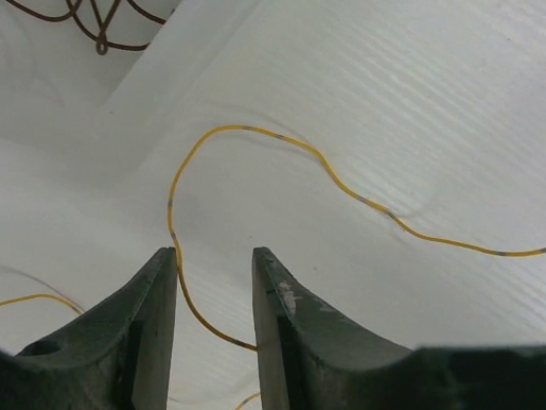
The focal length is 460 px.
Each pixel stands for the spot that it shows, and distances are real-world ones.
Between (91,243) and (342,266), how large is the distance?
118 mm

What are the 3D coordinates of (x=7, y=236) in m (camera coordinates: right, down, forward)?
(-0.129, 0.015, 0.210)

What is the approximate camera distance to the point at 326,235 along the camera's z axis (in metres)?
0.208

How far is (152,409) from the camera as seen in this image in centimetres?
8.6

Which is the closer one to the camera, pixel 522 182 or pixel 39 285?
pixel 522 182

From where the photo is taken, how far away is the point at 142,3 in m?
0.175

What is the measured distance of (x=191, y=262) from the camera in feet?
0.700

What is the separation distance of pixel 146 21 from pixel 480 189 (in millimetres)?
153

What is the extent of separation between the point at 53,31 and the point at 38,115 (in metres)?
0.037

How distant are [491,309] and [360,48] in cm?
13.1

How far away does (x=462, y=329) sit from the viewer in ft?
0.731

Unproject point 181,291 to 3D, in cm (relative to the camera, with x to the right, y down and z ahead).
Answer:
(-4.4, 4.2, 21.9)

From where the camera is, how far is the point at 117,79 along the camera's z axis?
185mm

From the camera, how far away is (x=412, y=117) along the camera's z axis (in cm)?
19.0

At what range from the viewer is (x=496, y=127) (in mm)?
191

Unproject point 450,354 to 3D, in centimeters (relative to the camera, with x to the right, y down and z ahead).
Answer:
(1.3, 1.1, 3.5)

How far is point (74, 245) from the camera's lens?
0.211m

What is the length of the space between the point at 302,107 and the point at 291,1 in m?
0.041

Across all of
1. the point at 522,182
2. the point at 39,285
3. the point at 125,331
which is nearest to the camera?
the point at 125,331

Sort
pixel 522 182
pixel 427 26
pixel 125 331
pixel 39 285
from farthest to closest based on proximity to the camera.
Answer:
pixel 39 285 → pixel 522 182 → pixel 427 26 → pixel 125 331

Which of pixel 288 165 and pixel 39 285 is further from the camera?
pixel 39 285

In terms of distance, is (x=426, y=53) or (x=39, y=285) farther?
(x=39, y=285)

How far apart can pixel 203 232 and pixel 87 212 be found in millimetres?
55
